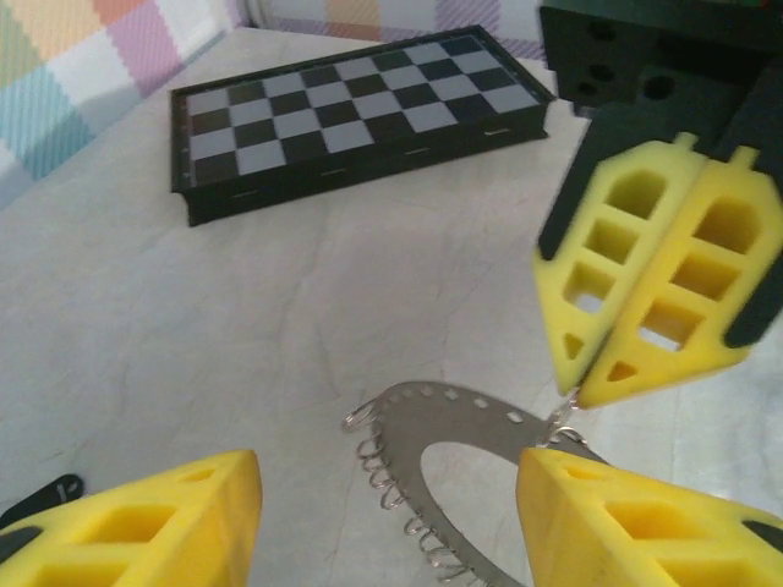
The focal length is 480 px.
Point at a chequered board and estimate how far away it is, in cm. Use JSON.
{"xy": [267, 122], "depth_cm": 45.9}
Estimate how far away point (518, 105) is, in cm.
44.4
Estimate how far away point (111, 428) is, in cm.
31.5
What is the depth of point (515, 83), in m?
0.468
